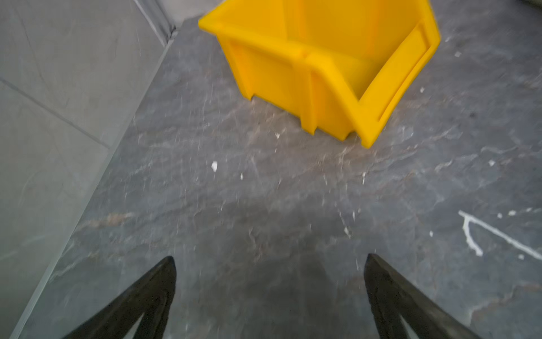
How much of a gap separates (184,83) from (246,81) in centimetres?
13.4

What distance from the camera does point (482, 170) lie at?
136 millimetres

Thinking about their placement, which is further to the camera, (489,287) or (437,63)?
(437,63)

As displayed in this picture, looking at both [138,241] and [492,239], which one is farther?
[138,241]

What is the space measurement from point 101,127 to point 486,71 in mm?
465

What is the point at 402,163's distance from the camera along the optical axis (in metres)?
0.151

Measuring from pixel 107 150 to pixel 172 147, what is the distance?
0.458ft

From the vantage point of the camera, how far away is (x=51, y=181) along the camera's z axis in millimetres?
235

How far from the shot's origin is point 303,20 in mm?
224

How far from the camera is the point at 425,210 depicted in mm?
133

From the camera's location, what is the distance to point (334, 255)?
0.134 m

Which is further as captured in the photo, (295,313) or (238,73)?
(238,73)

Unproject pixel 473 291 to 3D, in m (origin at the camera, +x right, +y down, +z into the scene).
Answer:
(0.117, 0.068, 0.109)

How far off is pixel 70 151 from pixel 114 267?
183 mm

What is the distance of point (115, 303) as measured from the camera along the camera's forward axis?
0.065m

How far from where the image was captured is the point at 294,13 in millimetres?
224

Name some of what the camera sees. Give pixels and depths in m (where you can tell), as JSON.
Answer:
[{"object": "bin", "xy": [323, 73], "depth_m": 0.118}, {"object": "thin white bent stick", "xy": [498, 234]}]

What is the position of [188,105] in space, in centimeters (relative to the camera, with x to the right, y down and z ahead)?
(-11.0, -7.6, 25.6)
